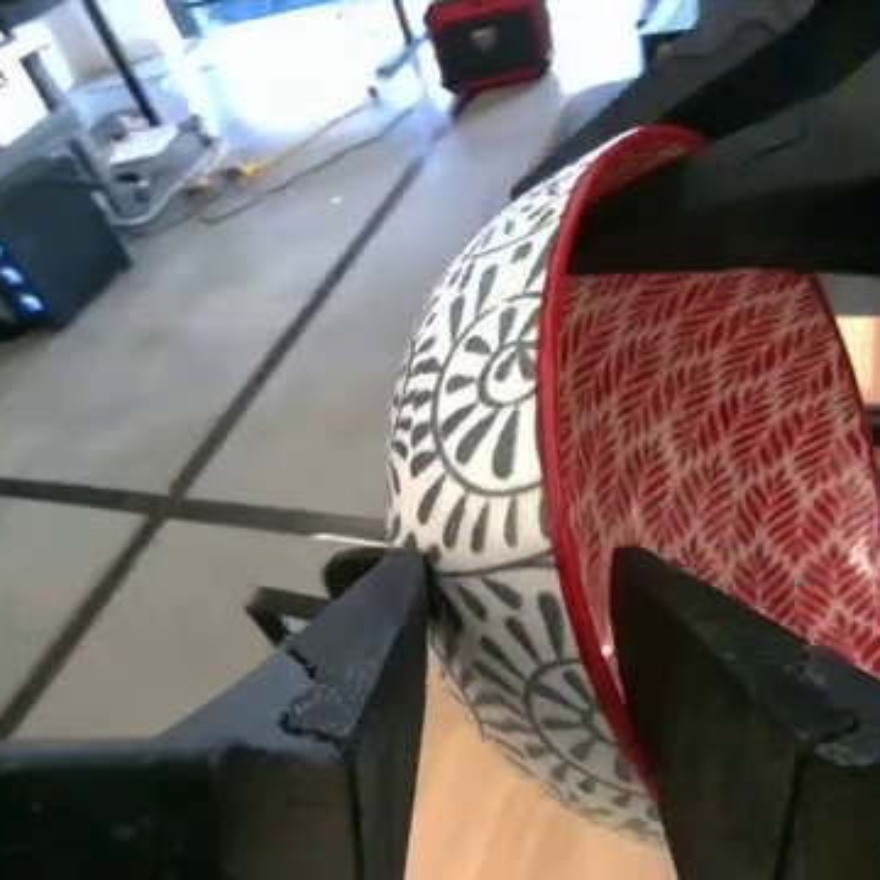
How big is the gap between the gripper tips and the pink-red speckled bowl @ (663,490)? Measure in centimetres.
~6.1 cm
